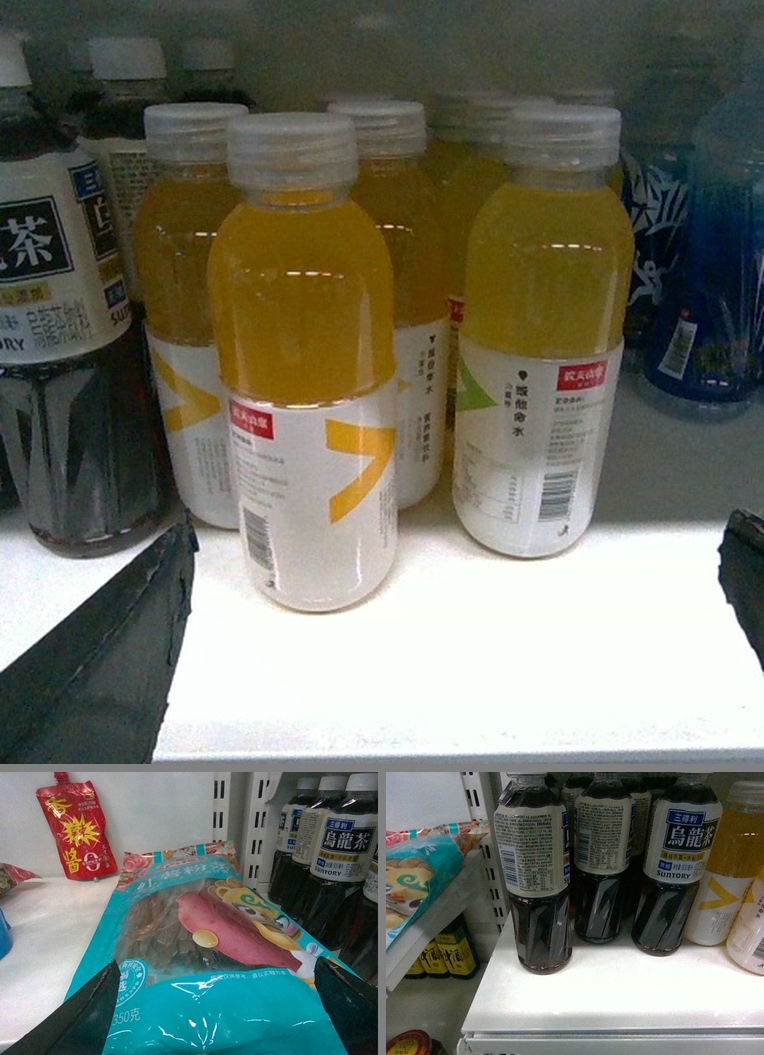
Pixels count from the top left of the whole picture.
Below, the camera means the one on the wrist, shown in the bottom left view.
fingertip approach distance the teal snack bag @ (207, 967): 46 mm
